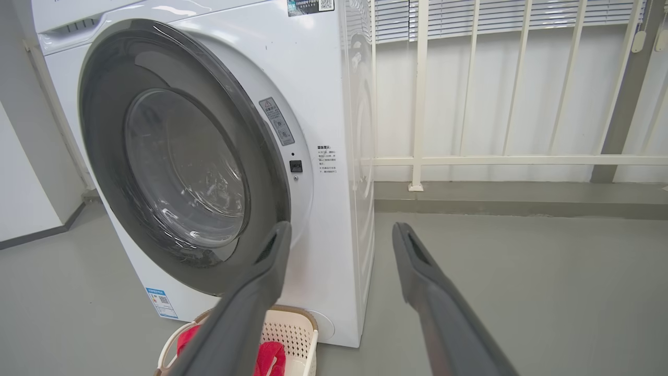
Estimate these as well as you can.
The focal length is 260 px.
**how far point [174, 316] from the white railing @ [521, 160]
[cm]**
Point [174, 316] and the white railing @ [521, 160] sit about 147.1 centimetres from each other.

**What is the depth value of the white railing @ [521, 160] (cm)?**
The white railing @ [521, 160] has a depth from the camera of 114.3 centimetres.

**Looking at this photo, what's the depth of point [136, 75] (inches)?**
The z-distance from the camera to point [136, 75] is 16.2 inches.

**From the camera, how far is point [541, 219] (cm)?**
Point [541, 219] has a depth from the camera of 109.6 centimetres.

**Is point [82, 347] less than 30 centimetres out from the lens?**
no

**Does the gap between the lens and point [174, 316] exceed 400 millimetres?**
yes

